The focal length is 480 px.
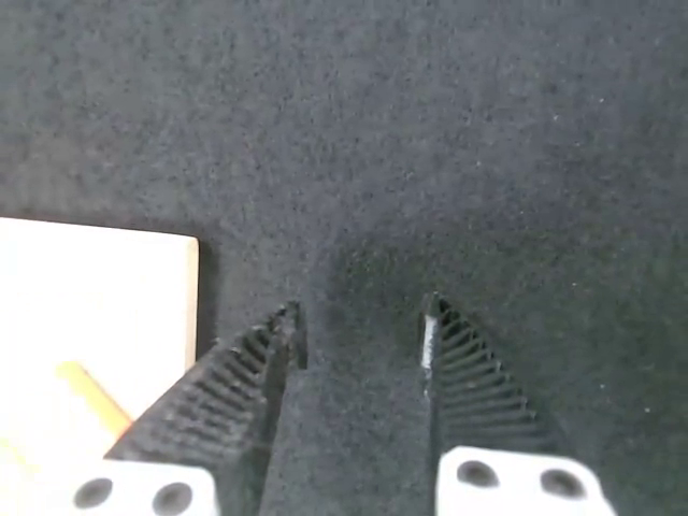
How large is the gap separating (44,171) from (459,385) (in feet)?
0.406

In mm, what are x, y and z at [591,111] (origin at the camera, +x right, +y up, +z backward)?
(60, 38, -124)

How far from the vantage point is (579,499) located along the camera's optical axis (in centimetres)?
7.2

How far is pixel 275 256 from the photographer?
13.4 centimetres

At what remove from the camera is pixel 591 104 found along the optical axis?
4.88 inches

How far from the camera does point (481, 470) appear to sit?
78 mm

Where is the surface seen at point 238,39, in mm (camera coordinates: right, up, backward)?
(-31, 57, -127)

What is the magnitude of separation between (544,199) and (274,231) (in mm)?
73

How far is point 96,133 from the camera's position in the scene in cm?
13.3

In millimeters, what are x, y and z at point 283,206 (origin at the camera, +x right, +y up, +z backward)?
(-20, 14, -132)

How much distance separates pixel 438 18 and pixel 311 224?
0.062 m

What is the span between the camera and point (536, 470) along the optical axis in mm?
76

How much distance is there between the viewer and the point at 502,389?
9.4 centimetres

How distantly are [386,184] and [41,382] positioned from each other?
113mm

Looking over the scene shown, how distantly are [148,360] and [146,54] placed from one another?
3.29 inches

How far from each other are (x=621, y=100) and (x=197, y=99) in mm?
110

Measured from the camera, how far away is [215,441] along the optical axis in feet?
0.274

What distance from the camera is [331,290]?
5.28 inches
